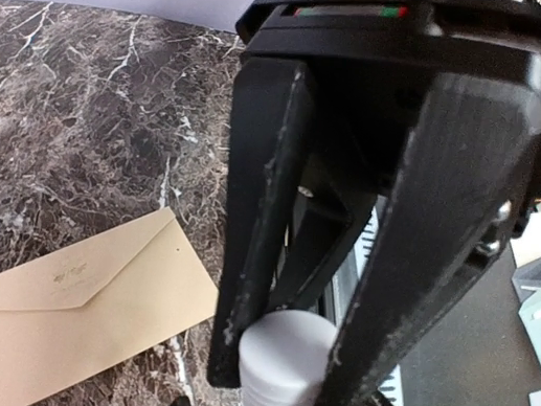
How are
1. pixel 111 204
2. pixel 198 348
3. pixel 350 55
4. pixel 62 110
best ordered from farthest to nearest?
1. pixel 62 110
2. pixel 111 204
3. pixel 198 348
4. pixel 350 55

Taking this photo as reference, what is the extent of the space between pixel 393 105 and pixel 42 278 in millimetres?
285

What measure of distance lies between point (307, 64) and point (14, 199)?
320mm

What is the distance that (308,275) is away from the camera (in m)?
0.103

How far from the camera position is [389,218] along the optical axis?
0.056 m

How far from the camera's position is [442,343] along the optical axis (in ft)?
1.109

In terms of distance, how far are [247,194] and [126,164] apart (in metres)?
0.305

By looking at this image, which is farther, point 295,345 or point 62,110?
point 62,110

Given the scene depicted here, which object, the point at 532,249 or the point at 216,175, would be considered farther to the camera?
the point at 532,249

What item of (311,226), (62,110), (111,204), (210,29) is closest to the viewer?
(311,226)

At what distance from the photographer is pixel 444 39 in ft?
0.187

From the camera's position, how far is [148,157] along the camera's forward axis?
1.174 feet

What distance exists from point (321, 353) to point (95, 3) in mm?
733

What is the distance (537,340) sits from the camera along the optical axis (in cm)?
37.8

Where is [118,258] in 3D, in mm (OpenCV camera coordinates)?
(-127, 46, 280)

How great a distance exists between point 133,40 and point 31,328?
0.422 metres

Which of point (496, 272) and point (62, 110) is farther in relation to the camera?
point (496, 272)

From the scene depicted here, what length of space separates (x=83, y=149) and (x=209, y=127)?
148 millimetres

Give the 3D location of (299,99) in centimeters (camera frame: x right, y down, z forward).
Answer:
(0.6, -2.2, 7.4)

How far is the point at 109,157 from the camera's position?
341 millimetres

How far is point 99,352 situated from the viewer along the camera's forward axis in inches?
9.17

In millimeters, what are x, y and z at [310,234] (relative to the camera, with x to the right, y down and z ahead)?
(12, 10, 109)

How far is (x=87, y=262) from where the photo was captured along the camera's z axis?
26.9cm
